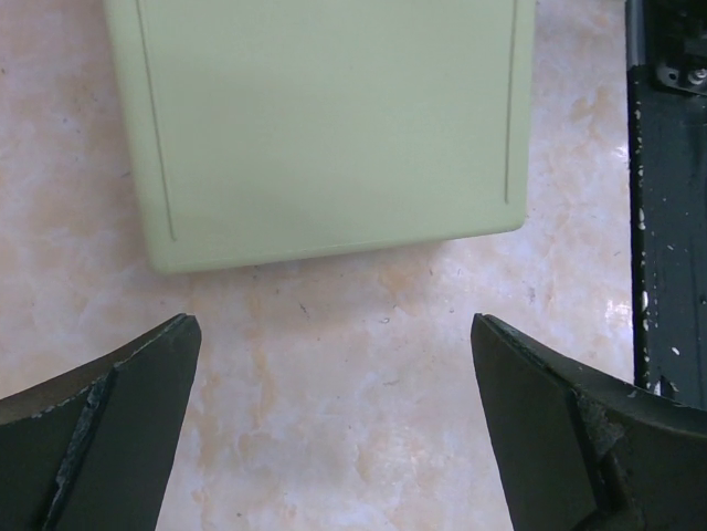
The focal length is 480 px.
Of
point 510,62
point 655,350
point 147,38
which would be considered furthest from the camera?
point 655,350

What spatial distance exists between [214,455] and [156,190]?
15.2 cm

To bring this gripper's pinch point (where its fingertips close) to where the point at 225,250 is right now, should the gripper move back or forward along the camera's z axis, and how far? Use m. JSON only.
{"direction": "forward", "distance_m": 0.075}

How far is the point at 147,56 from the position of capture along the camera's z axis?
19.7 centimetres

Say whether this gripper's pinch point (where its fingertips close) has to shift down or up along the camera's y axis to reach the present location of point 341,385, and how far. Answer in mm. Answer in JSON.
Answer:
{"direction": "down", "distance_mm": 54}

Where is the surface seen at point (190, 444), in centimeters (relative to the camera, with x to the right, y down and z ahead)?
(-9.3, 10.1, 26.6)

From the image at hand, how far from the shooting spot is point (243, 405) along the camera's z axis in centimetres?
27.8

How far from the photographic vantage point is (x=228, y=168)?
0.710ft

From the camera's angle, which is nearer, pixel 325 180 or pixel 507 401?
pixel 507 401

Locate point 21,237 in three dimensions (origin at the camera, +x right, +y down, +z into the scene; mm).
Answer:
(-202, -17, 279)

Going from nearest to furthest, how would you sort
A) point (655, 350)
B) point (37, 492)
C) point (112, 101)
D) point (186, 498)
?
point (37, 492) → point (186, 498) → point (112, 101) → point (655, 350)

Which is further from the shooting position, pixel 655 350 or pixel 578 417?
pixel 655 350

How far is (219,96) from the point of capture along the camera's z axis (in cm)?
20.8

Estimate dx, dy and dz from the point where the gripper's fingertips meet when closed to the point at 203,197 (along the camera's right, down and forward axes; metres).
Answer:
(-0.063, -0.051, 0.068)

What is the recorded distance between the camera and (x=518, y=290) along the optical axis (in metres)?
0.333

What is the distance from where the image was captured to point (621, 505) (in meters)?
0.073

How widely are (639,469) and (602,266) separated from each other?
317mm

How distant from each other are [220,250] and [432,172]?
0.109 m

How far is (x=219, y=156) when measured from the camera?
0.214 meters

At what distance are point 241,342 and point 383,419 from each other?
99 mm

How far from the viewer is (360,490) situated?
0.277 meters

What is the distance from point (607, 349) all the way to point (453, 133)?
0.202 metres

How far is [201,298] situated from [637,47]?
1.375 feet

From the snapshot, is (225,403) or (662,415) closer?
(662,415)

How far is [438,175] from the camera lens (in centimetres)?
23.7

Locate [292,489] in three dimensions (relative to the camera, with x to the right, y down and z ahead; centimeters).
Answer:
(-3.5, 12.8, 27.0)

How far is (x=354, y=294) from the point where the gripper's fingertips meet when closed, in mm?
161
